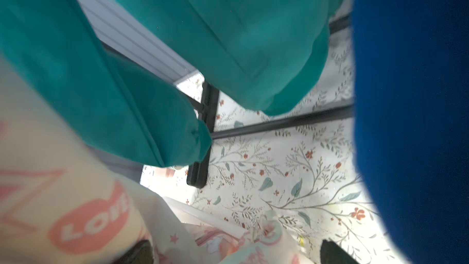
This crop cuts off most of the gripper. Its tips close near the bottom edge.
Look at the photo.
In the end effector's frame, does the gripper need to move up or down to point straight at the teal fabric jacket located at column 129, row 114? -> Up.
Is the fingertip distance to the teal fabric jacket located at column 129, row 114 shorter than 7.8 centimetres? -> No.
